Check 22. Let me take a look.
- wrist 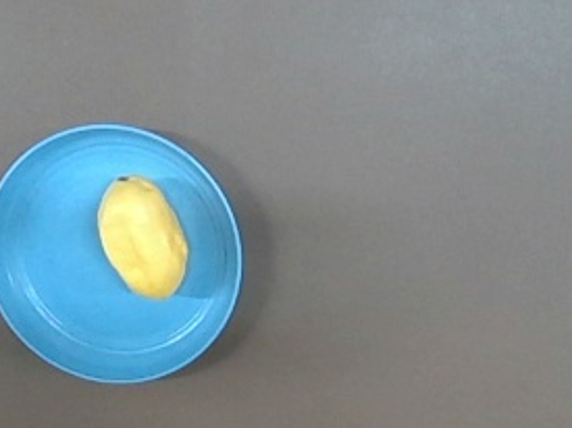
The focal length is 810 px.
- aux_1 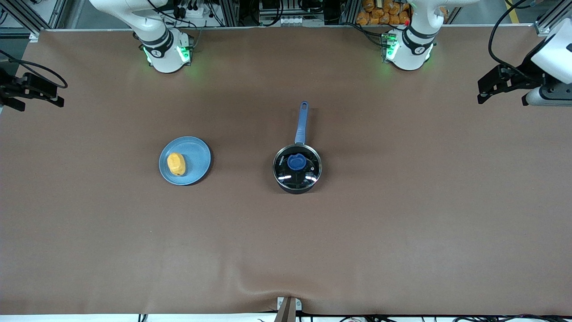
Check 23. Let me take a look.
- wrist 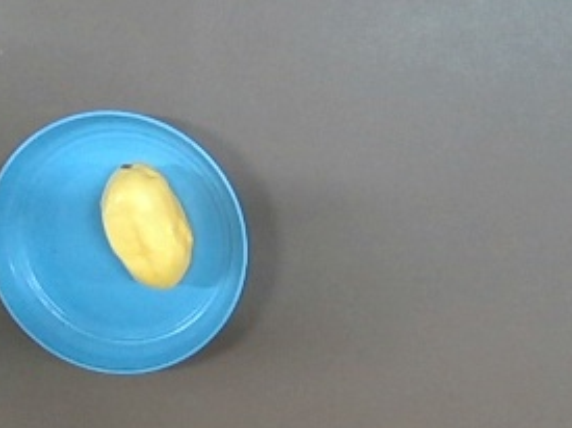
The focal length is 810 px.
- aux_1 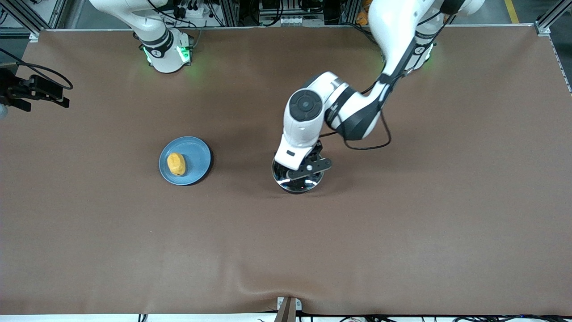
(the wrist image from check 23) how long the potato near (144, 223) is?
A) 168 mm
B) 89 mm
B

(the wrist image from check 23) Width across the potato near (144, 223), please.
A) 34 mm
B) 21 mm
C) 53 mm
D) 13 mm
C

